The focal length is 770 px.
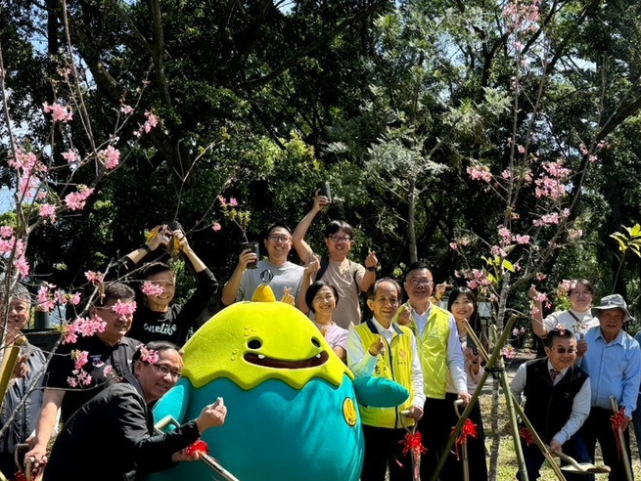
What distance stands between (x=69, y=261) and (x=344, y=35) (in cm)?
580

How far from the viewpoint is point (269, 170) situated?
380 inches

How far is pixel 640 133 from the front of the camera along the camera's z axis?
14.3 meters

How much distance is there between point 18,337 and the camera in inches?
125

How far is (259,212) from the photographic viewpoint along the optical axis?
34.4 feet

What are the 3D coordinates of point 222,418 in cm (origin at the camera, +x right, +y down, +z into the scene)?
(-44, 81, 348)

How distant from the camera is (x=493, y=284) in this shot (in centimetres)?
586

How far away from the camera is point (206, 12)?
451 inches

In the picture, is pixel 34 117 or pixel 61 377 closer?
pixel 61 377

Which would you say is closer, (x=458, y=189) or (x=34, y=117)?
(x=34, y=117)

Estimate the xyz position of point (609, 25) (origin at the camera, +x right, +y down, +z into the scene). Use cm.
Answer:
(533, -395, 1414)

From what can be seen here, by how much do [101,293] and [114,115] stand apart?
6603 mm

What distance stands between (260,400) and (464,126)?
694 cm

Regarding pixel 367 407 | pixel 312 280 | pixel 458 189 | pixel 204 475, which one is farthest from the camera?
pixel 458 189

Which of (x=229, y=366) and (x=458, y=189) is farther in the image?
(x=458, y=189)

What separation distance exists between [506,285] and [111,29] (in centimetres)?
804

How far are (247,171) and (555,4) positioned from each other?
222 inches

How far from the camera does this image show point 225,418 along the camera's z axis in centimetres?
386

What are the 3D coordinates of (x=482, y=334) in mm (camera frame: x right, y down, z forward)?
(1581, 918, 7309)

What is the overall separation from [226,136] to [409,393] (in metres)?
5.68

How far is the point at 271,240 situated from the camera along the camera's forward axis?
5.57m

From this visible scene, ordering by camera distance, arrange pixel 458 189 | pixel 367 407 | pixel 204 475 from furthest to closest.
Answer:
pixel 458 189 → pixel 367 407 → pixel 204 475

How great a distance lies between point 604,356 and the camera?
5.65 m
